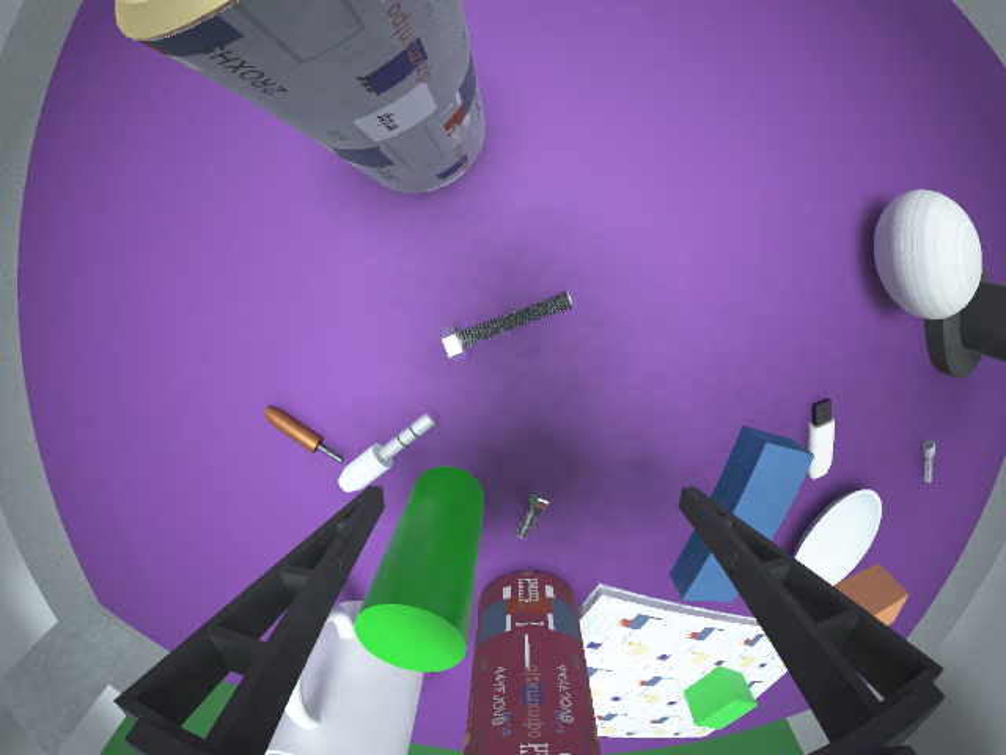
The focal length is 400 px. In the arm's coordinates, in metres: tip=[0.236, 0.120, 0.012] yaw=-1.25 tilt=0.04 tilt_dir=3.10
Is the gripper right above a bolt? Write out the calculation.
Bolt: pixel (532, 513)
Spot straight below the gripper: (529, 433)
Error right in the image ≈ 0.003 m
Error up in the image ≈ -0.038 m
Image right, in the arm's axes = (cos(yaw), sin(yaw)) = (cos(-1.25), sin(-1.25)) = (0.315, -0.949)
Image up, in the arm's axes = (-sin(yaw), cos(yaw)) = (0.949, 0.315)
Move = error right × image right + error up × image up = 0.003 × (0.315, -0.949) + (-0.038) × (0.949, 0.315) = (-0.035, -0.015) m
Target = tip + move = (0.236, 0.120) + (-0.035, -0.015) = (0.201, 0.105) m
Distance to move = √((-0.035)² + (-0.015)²) = 0.038 m
Lined up (within 0.02 m)? 0.038 ≥ 0.02, so no
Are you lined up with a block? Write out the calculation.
Block: pixel (753, 497)
Spot straight below the gripper: (529, 433)
Error right in the image ≈ 0.108 m
Error up in the image ≈ -0.025 m
Image right, in the arm's axes = (cos(yaw), sin(yaw)) = (cos(-1.25), sin(-1.25)) = (0.315, -0.949)
Image up, in the arm's axes = (-sin(yaw), cos(yaw)) = (0.949, 0.315)
Move = error right × image right + error up × image up = 0.108 × (0.315, -0.949) + (-0.025) × (0.949, 0.315) = (0.010, -0.110) m
Target = tip + move = (0.236, 0.120) + (0.010, -0.110) = (0.246, 0.010) m
Distance to move = √(0.010² + (-0.110)²) = 0.110 m
Lined up (within 0.02 m)? 0.110 ≥ 0.02, so no
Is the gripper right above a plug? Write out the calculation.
Plug: pixel (381, 456)
Spot straight below the gripper: (529, 433)
Error right in the image ≈ -0.065 m
Error up in the image ≈ -0.010 m
Image right, in the arm's axes = (cos(yaw), sin(yaw)) = (cos(-1.25), sin(-1.25)) = (0.315, -0.949)
Image up, in the arm's axes = (-sin(yaw), cos(yaw)) = (0.949, 0.315)
Move = error right × image right + error up × image up = -0.065 × (0.315, -0.949) + (-0.010) × (0.949, 0.315) = (-0.030, 0.059) m
Target = tip + move = (0.236, 0.120) + (-0.030, 0.059) = (0.206, 0.179) m
Distance to move = √((-0.030)² + 0.059²) = 0.066 m
Lined up (within 0.02 m)? 0.066 ≥ 0.02, so no
